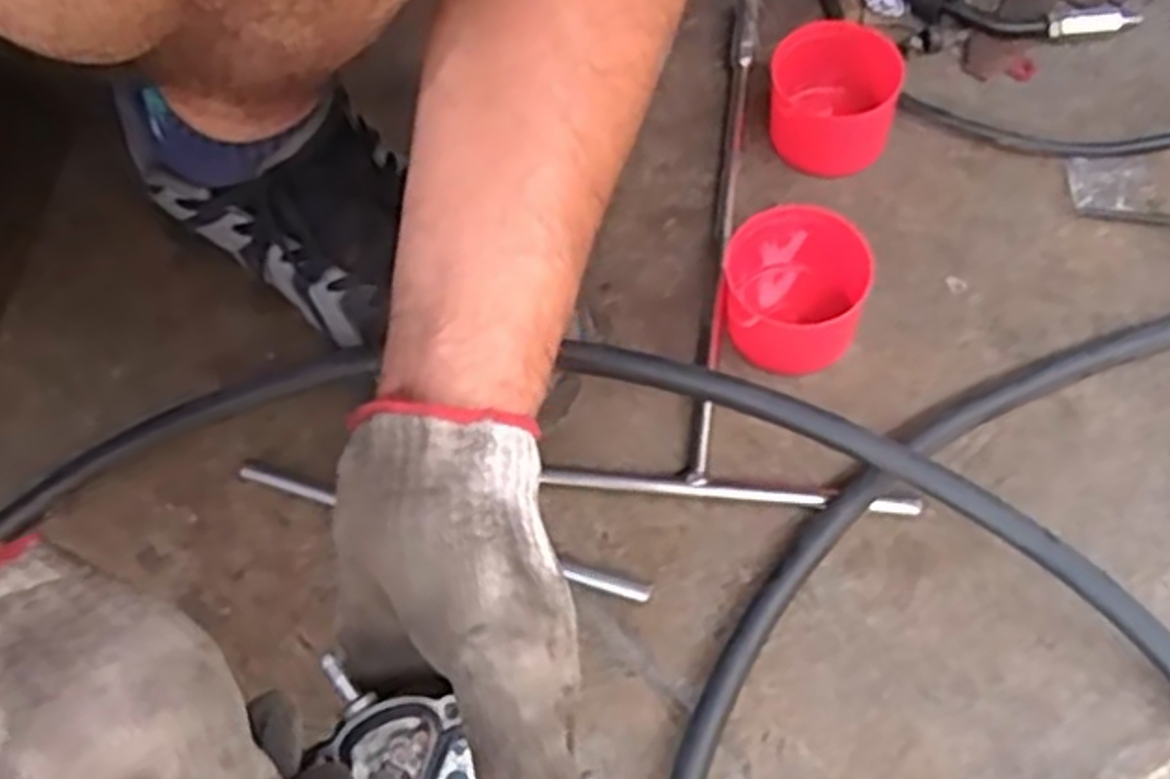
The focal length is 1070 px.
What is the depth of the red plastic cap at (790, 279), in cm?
50.2
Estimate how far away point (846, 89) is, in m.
0.54
